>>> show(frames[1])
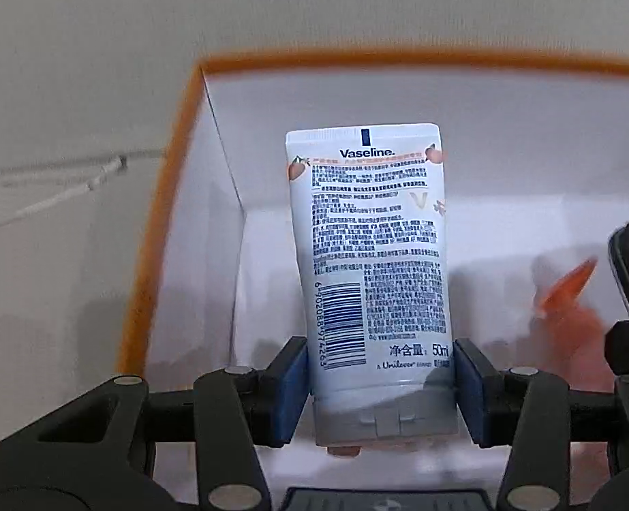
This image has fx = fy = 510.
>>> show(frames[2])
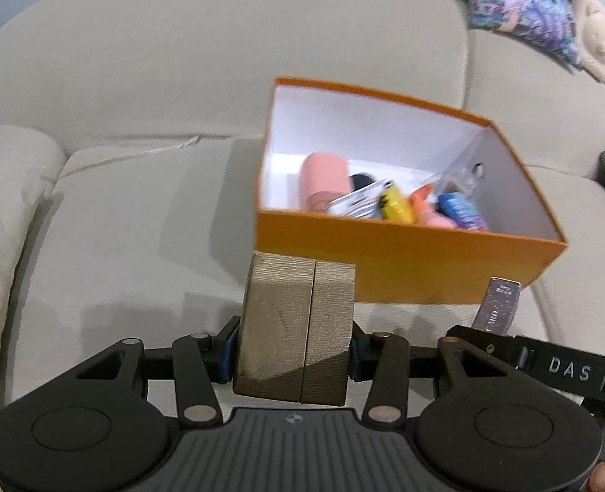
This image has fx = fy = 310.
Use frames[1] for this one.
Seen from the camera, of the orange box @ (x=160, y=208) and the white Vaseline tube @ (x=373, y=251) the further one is the orange box.
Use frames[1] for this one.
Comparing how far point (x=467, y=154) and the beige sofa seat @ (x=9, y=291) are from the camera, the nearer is point (x=467, y=154).
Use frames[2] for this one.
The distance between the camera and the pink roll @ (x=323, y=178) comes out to 31 cm.
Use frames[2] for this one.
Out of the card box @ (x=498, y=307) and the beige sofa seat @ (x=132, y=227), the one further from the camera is the beige sofa seat.
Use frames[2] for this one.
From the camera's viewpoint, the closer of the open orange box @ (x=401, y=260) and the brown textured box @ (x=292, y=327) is the brown textured box.
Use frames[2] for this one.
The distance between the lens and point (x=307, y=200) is 30 cm.
